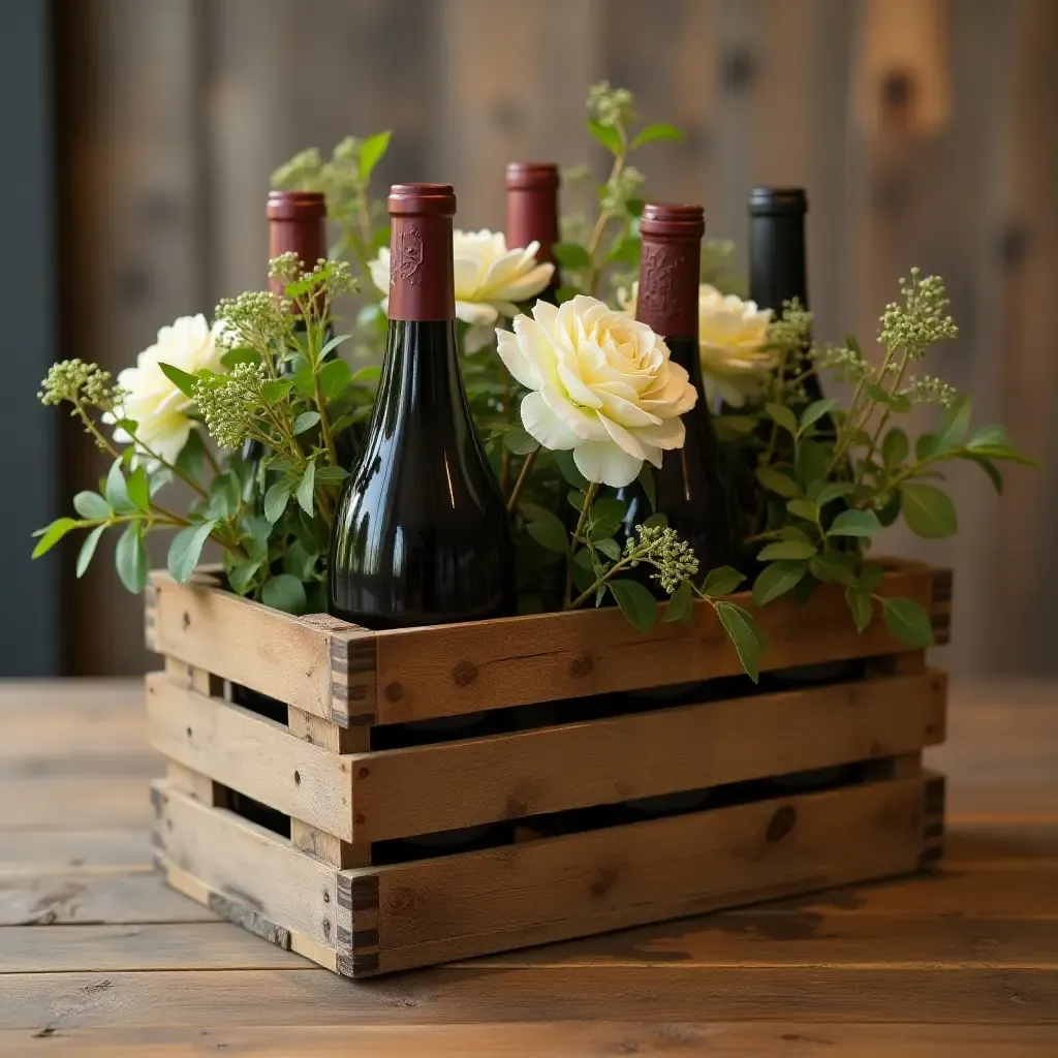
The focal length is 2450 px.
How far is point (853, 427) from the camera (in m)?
1.201
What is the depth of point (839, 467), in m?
1.235
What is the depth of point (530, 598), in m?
1.157
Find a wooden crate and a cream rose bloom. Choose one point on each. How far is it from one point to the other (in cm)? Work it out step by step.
Wooden crate: pixel (527, 773), depth ≈ 110.1 cm
Cream rose bloom: pixel (598, 387), depth ≈ 106.2 cm
Gap in the image plane ≈ 17.4 cm
Depth gap = 110.1 − 106.2 = 3.9 cm
Distance = √(gap in the image plane² + depth gap²) = √(17.4² + 3.9²) = 17.8 cm
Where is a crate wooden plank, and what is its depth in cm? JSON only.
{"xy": [645, 755], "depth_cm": 113.8}
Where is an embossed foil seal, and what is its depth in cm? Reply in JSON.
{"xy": [422, 252], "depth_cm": 106.5}
